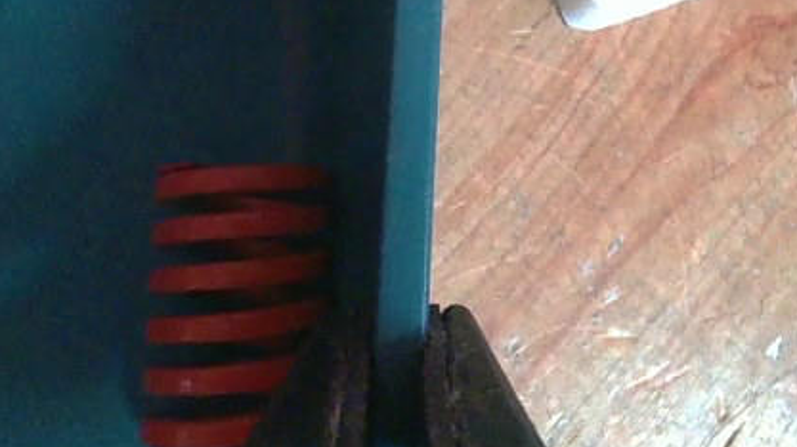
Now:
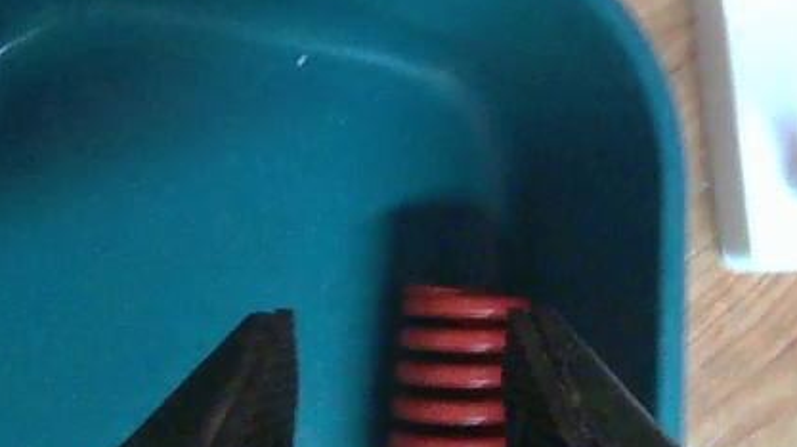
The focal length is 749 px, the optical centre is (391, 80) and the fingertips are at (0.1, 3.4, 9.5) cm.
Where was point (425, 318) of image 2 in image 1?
[170, 207]
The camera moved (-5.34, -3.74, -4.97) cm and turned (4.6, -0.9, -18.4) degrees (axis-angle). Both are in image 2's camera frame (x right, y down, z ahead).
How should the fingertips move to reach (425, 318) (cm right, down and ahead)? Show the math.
In image 1: (170, 207)
Lens distortion: small
Without the rotation = (170, 207) rotated by (-4.6, 0.9, 18.4) degrees = (141, 192)
Disparity in x = 141 - 425 = -284 px
Pixels from centre = 141 - 391 = -250 px
Depth = (focal length * move right - pixels from centre * move ahead) / disparity = (749 * (-5.34) - (-250) * (-4.97)) / (-284) = (-3999.66 - 1242.5) / (-284) = -5242.16 / (-284) = 18.5 cm
Right of the camera = (x - centre x) * depth / focal length = (425 - 391) * 18.5 / 749 = 0.8 cm
Down from the camera = (y - centre y) * depth / focal length = (318 - 80) * 18.5 / 749 = 5.9 cm
From the fingertips = (right, down, depth) - fingertips = (0.8, 5.9, 18.5) - (0.1, 3.4, 9.5) = (0.7, 2.5, 9.0) cm
Would closing now pinch that exact spot? no
